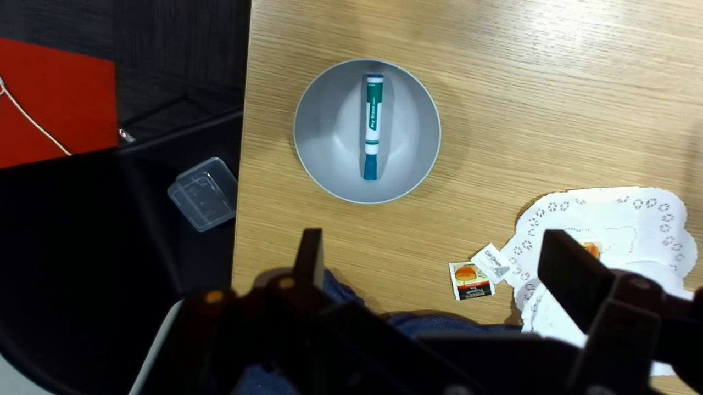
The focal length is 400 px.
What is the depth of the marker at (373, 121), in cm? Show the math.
Real size ≈ 13.1 cm
Opposite edges: (371, 180), (375, 74)
Size in pixels = √((375 - 371)² + (180 - 74)²) = 106 px
Distance from the camera = focal length · real size / size in pixels = 400 · 13.1 / 106 = 49.4 cm
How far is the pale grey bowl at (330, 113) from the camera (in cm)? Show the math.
Real size ≈ 17.1 cm
Opposite edges: (294, 131), (440, 131)
Size in pixels = 440 - 294 = 146 px
Distance from the camera = focal length · real size / size in pixels = 400 · 17.1 / 146 = 46.8 cm
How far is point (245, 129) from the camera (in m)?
0.55
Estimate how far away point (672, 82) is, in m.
0.47
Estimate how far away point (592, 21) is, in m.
0.46
